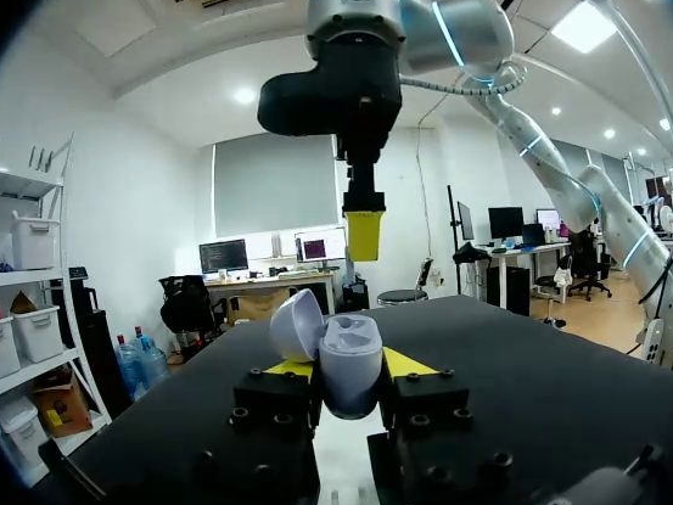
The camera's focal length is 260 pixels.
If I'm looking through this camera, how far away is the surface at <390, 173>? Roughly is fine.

2.92 metres

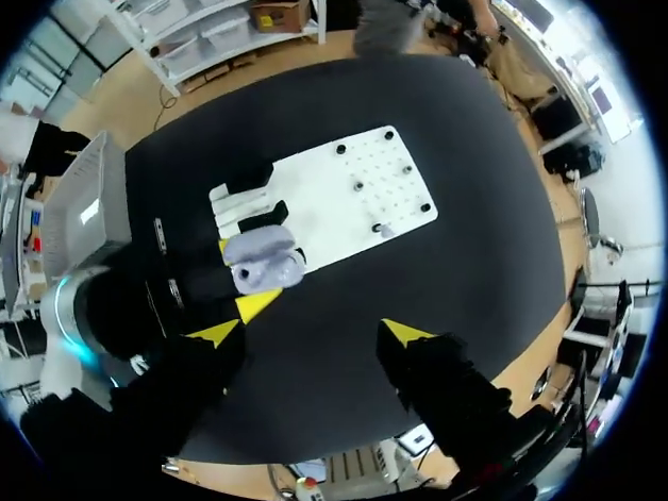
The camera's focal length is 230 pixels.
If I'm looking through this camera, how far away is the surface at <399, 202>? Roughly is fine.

0.30 metres

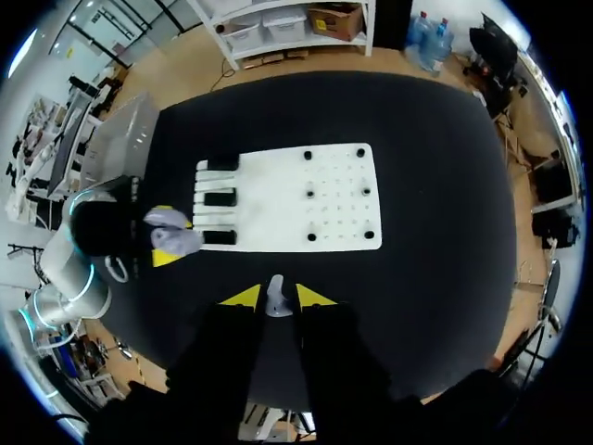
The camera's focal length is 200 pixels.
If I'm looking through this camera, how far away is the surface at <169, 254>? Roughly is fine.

0.17 metres

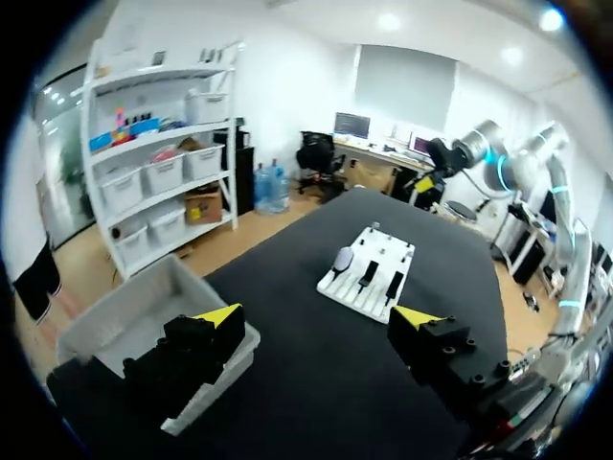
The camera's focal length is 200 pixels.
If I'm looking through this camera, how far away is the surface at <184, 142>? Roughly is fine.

1.26 metres

